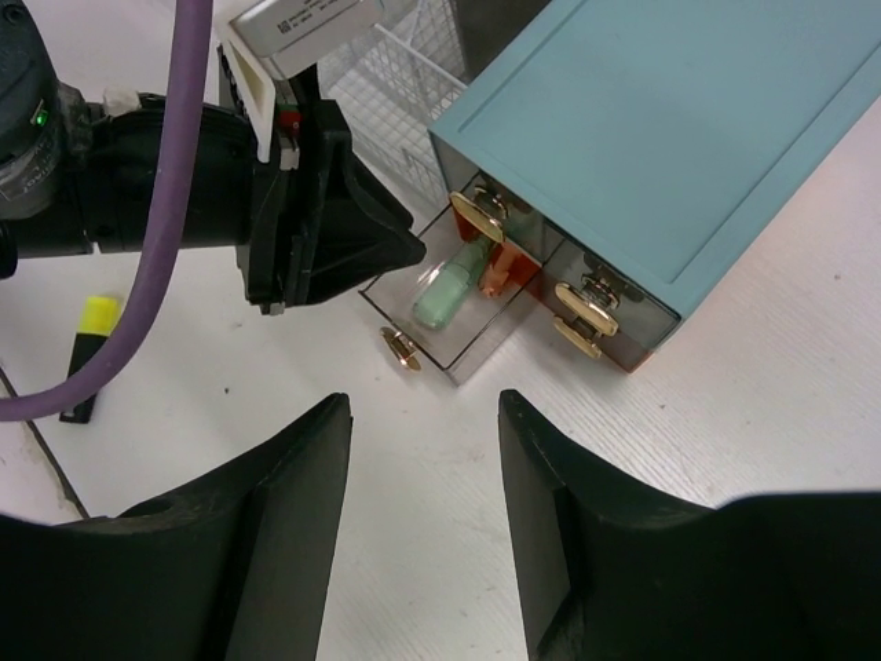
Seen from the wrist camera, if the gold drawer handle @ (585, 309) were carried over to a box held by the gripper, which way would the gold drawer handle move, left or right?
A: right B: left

B

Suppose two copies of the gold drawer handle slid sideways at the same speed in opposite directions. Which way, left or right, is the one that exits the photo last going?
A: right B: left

B

